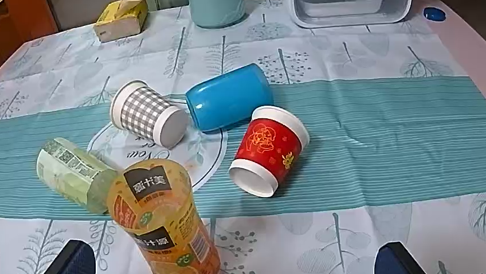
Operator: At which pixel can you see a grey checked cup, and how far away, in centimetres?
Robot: (147, 115), 51.3cm
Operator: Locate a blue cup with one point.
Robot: (229, 96)
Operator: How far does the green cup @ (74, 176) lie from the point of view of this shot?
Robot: about 44.4cm
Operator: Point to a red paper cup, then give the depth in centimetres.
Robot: (269, 150), 42.9cm
